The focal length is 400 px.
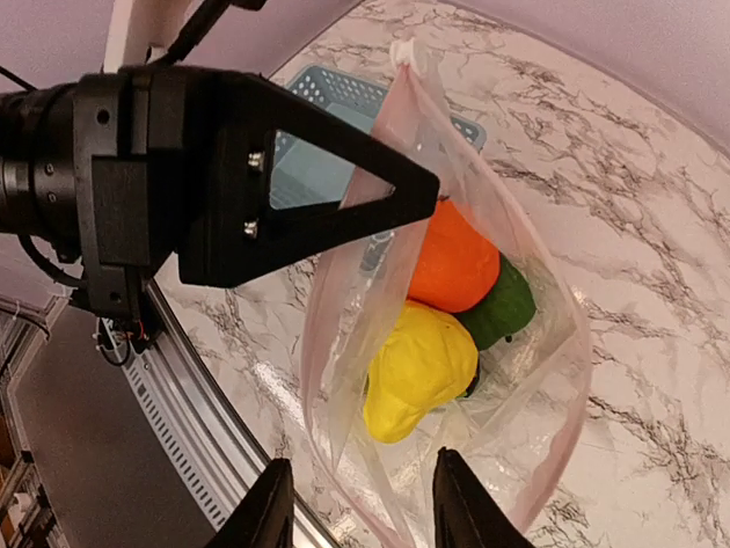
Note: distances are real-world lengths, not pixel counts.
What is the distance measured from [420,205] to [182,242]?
0.261 ft

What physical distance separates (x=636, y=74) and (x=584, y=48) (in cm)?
9.3

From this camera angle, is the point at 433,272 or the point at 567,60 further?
the point at 567,60

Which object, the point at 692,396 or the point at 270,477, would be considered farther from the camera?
the point at 692,396

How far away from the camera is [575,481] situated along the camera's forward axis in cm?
33.9

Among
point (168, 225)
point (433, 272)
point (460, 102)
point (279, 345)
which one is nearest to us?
point (168, 225)

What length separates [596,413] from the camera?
1.165ft

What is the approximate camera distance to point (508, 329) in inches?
10.50

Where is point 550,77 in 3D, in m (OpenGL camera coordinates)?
(0.274, 0.287, -0.494)

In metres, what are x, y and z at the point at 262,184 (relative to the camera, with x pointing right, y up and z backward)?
(-0.031, 0.027, -0.116)

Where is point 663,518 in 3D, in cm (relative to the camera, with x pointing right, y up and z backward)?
(32.4, -26.3, -29.0)

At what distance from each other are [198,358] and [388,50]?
0.570 m

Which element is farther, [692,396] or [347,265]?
[692,396]

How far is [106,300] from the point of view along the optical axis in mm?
93

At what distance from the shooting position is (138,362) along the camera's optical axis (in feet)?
1.795

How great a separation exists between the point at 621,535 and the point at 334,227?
1.454ft

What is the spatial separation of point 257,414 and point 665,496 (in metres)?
0.491

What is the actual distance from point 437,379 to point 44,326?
2.795 ft

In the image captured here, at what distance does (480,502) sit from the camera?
0.223 feet

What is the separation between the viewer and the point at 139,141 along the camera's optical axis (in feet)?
0.262

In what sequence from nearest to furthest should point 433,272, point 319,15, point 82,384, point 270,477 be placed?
point 270,477 < point 433,272 < point 82,384 < point 319,15

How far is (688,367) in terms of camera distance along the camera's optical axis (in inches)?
13.10

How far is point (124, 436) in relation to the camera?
514 mm
